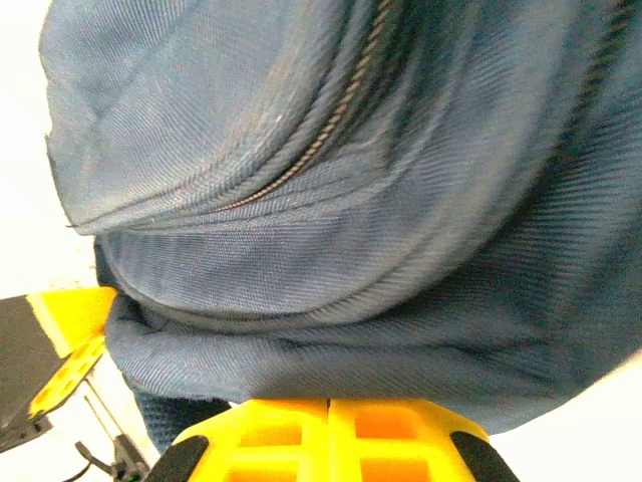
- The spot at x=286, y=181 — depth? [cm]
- 7.9 centimetres.
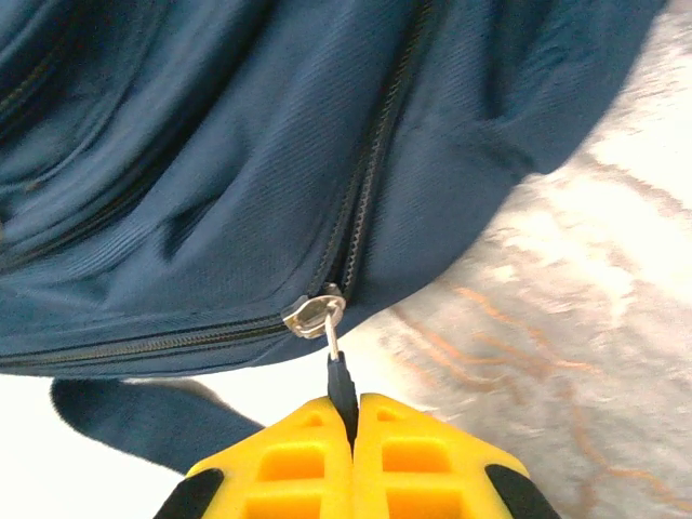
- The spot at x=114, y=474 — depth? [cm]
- 16.4 centimetres.
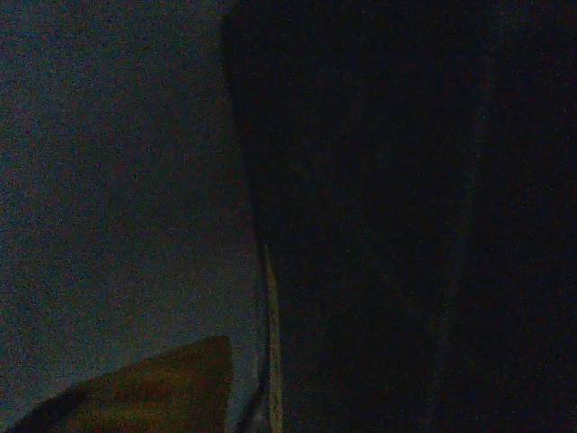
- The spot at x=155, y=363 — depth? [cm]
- 7.6 centimetres.
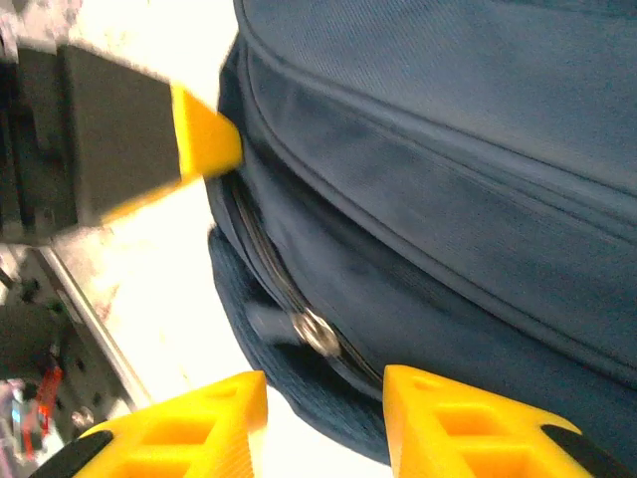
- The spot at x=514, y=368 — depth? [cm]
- 10.7 centimetres.
